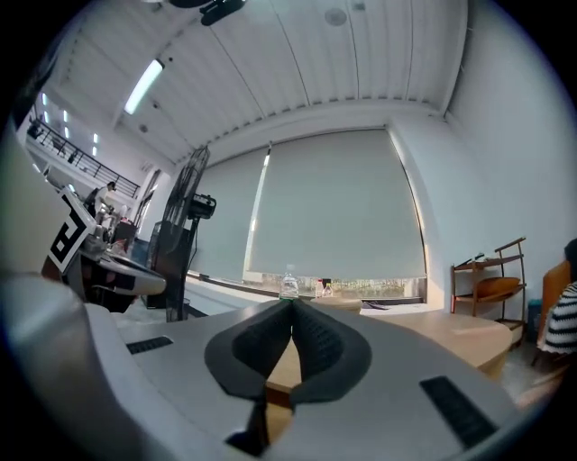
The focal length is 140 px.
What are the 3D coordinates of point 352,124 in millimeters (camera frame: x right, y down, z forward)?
(1002, -1664, 1721)

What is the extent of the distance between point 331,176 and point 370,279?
49.88 inches

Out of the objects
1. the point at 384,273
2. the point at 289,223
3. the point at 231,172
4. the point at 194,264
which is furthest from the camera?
the point at 231,172

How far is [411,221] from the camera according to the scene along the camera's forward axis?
1.137 meters

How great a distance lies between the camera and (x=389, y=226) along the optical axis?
1.205 meters

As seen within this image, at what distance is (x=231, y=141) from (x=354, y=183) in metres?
2.412

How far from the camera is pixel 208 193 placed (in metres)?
2.400

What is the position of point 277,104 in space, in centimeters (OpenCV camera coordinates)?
(-20.7, -212.4, 182.5)

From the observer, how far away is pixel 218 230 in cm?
195.3

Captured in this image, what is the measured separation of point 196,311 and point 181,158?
12.828 ft

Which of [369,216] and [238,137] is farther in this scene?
[238,137]

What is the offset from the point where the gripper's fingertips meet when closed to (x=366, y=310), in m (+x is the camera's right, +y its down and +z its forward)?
(0.679, 0.650, 0.891)

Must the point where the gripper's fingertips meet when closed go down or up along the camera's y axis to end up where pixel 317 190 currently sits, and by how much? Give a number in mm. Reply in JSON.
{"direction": "up", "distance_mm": 534}

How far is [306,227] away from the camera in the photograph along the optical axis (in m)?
1.500

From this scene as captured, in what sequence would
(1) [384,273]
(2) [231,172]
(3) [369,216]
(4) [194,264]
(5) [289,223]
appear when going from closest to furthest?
(1) [384,273], (3) [369,216], (5) [289,223], (4) [194,264], (2) [231,172]

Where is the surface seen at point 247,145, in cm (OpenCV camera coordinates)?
(-81.0, -163.6, 232.8)

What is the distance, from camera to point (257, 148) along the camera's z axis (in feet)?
7.658

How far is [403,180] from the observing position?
4.226ft

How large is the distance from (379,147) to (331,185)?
3.147 ft

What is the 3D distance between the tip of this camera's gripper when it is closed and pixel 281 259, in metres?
1.391

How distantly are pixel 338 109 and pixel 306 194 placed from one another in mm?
1494

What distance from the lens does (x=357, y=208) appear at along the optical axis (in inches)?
54.19

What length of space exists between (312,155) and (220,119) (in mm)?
1996

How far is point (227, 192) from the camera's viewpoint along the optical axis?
2.177 metres

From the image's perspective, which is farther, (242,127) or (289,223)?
(242,127)

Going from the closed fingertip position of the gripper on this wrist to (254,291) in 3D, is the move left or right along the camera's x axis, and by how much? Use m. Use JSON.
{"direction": "left", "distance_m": 0.417}

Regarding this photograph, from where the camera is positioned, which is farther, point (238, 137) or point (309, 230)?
point (238, 137)
